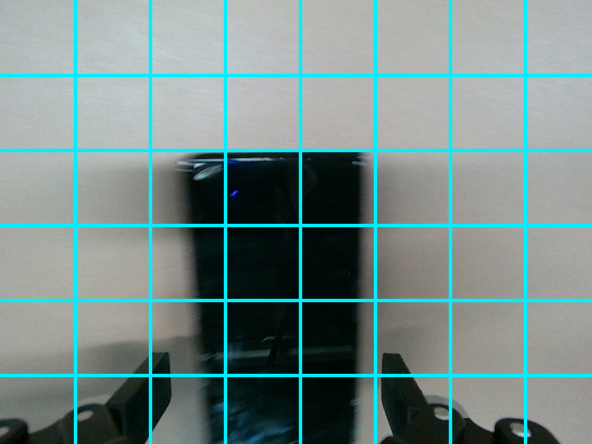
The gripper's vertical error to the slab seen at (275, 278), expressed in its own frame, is 4.2 cm up.
